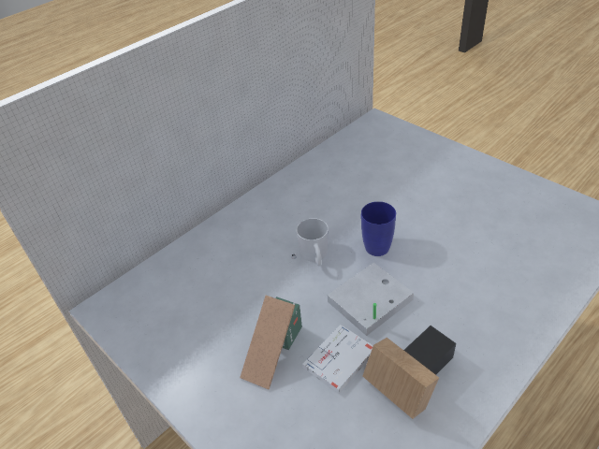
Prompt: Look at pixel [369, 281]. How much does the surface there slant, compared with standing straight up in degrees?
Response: 90

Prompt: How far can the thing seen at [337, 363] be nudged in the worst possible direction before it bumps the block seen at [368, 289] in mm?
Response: 19

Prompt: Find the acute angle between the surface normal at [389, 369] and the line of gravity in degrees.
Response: 69

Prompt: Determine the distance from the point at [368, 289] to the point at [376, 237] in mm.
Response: 126

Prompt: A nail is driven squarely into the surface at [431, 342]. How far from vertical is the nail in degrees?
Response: 0

